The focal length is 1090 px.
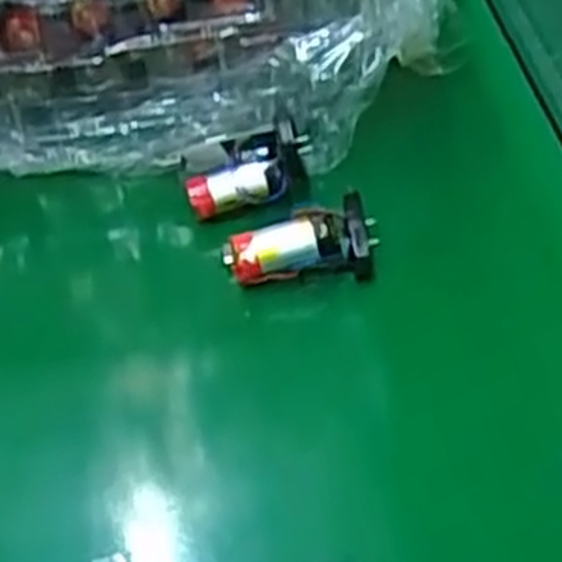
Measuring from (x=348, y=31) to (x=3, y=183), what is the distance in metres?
0.149

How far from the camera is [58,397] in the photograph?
20.41 inches

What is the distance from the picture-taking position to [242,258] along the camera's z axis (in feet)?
1.250

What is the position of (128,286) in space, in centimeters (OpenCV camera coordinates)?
(-6.6, 0.2, 47.3)

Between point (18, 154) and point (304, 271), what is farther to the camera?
point (18, 154)

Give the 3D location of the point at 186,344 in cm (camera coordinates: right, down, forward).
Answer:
(-4.4, 2.9, 50.4)

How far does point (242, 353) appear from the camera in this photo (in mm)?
590

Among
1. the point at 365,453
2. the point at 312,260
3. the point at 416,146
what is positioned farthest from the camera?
the point at 365,453

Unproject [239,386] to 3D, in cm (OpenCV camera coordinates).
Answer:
(-2.3, 5.8, 60.5)

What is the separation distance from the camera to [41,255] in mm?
453

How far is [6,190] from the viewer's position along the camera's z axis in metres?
0.433

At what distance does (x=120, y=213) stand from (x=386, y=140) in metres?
0.137

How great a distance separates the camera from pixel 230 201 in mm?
403

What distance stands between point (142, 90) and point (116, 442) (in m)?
0.194

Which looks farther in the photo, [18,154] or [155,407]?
[155,407]

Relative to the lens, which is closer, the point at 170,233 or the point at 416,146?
the point at 170,233

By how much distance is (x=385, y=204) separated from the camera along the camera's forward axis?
546 mm

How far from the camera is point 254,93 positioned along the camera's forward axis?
0.403 m

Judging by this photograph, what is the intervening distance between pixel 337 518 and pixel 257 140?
0.308 metres

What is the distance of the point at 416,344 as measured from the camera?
600mm

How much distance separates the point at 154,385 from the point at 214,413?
0.324ft

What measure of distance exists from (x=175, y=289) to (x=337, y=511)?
0.733 feet

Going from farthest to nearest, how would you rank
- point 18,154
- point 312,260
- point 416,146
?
point 416,146 > point 18,154 > point 312,260
